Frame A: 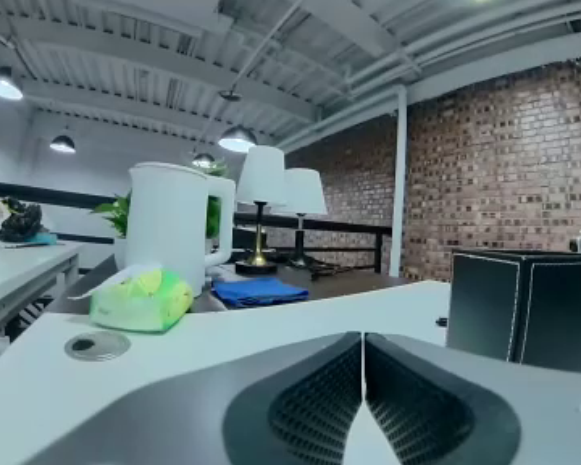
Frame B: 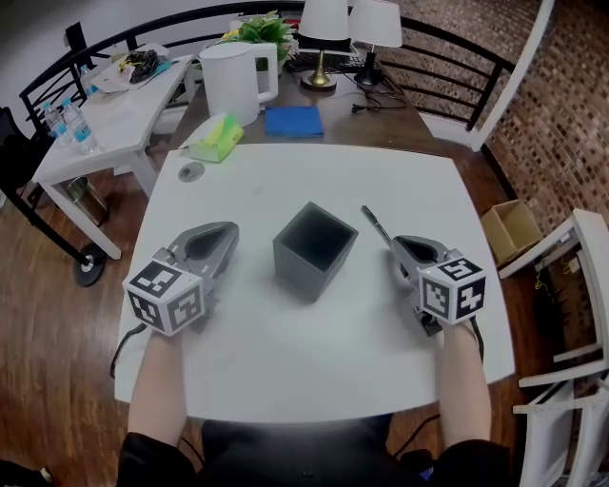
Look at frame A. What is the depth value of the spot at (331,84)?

About 3.03 metres

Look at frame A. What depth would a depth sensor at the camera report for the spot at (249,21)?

About 2.06 metres

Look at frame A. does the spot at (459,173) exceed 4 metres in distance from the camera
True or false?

False

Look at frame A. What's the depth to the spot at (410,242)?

About 2.42 metres

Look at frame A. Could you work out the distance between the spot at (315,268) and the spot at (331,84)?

About 3.11 metres

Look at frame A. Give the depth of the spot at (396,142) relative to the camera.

About 2.63 metres

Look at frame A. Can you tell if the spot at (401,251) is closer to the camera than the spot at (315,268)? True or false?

False

